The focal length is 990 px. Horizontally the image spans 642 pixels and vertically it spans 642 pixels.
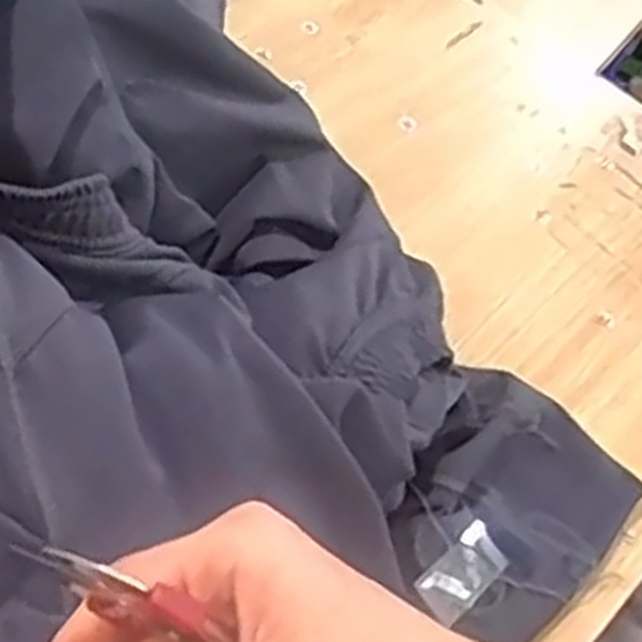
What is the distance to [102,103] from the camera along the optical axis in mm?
439

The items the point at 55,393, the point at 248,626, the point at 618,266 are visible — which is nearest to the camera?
the point at 248,626

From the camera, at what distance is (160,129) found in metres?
0.473

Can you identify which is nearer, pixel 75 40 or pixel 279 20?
pixel 75 40

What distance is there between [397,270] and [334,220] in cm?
4.8

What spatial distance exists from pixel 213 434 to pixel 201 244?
16.4cm

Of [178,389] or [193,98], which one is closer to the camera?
[178,389]

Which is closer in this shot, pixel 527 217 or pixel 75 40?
pixel 75 40

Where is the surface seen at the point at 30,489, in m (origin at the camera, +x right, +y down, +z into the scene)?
(-0.102, 0.059, 0.345)

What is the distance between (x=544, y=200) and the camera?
66.0 cm

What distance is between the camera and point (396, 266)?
51.9 centimetres

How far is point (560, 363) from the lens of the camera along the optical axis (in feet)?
1.939

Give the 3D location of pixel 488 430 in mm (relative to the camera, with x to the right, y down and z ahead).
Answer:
(84, 55, 528)

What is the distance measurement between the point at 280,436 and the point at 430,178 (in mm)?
296

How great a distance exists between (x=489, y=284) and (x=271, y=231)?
0.161m

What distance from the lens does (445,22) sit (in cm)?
72.4

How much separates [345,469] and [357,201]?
0.631 feet

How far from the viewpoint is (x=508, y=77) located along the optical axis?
724 millimetres

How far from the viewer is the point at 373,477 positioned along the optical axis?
16.75 inches

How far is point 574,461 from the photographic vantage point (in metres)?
0.557

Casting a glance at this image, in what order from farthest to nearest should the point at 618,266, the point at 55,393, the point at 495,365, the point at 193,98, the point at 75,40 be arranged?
the point at 618,266 → the point at 495,365 → the point at 193,98 → the point at 75,40 → the point at 55,393

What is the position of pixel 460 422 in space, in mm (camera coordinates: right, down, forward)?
(71, 52, 538)

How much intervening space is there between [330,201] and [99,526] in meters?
0.249
